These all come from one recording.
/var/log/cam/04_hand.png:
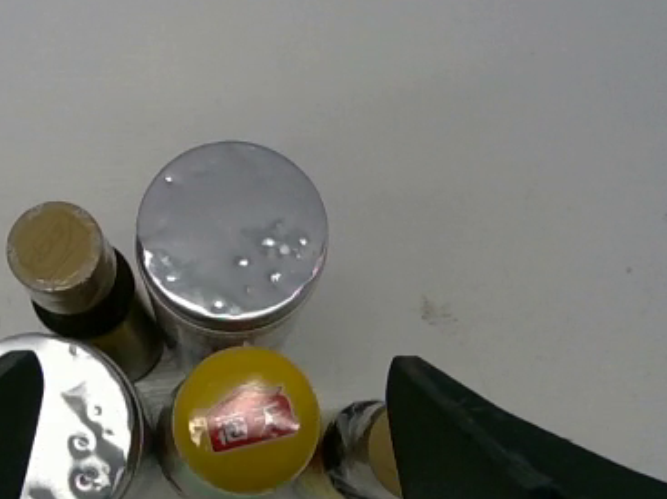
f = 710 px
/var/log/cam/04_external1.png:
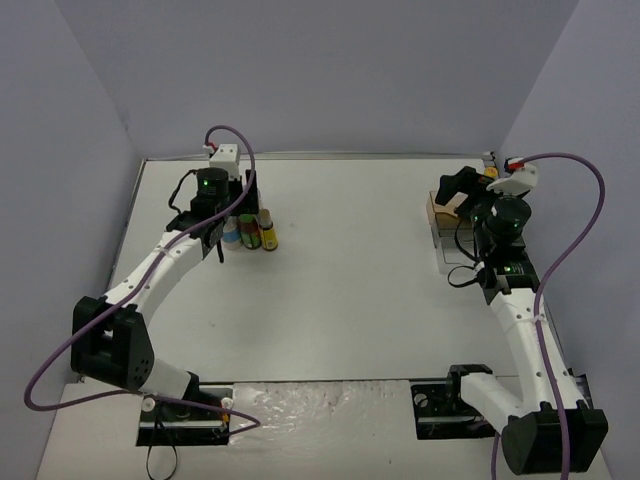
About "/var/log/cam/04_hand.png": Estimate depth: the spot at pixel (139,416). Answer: 7.5 inches
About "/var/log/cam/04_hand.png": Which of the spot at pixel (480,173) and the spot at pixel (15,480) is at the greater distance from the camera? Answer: the spot at pixel (480,173)
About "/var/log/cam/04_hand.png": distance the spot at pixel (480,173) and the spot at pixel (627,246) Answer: 3.4 inches
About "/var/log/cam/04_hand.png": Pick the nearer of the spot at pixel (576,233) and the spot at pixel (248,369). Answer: the spot at pixel (248,369)
